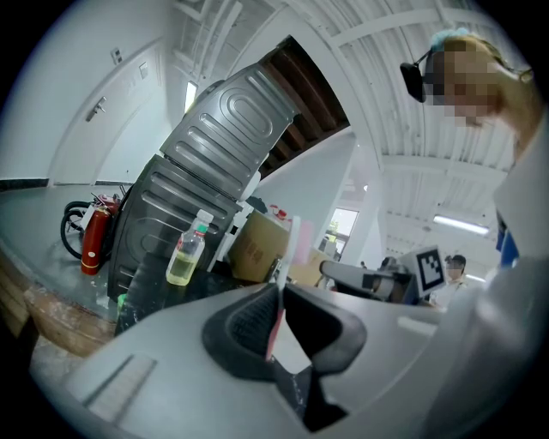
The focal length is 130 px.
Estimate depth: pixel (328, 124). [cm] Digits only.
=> 144.0
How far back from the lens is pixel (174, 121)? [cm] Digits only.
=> 248.9
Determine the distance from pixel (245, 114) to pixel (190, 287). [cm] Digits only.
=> 83.5
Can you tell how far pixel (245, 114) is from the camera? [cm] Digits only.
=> 59.5
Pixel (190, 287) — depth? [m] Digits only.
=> 0.290
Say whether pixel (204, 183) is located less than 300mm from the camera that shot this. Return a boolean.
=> false
